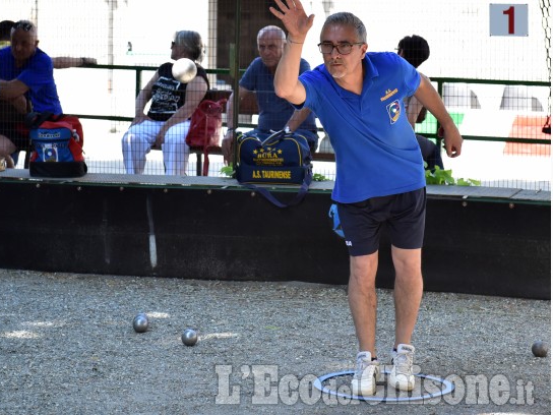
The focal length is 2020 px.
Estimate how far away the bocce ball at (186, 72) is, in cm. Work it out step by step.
Edge pixels: (171, 70), (197, 70)
Real size ≈ 21.7 cm
Size in pixels = 197 − 171 = 26 px
Distance from the camera = focal length × real size ÷ size in pixels = 2020 × 21.7 ÷ 26 = 1685.9 cm
